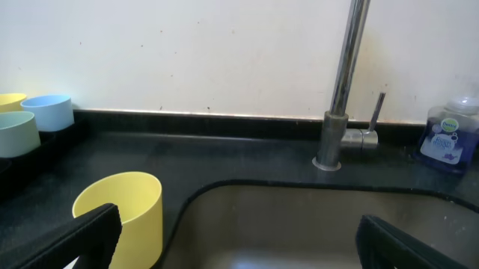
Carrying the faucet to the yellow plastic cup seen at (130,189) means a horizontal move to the left in the frame.
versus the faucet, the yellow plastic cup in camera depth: closer
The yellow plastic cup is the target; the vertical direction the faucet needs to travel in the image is down.
